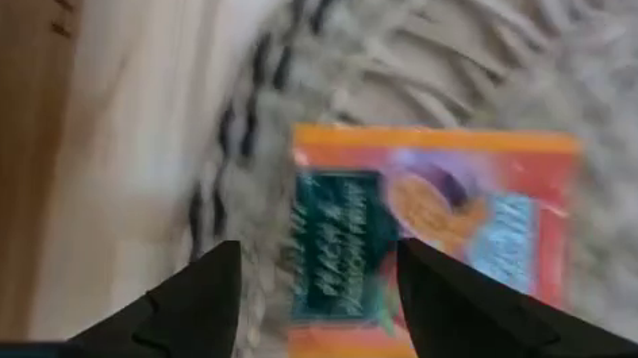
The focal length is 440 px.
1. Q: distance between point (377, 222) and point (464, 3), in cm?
6.4 cm
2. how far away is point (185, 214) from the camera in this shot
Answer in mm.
123 mm
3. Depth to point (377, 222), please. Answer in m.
0.125 m
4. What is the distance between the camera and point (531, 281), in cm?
12.9 cm
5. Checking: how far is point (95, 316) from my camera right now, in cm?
12.4 cm
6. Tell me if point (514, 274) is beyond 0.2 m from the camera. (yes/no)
No
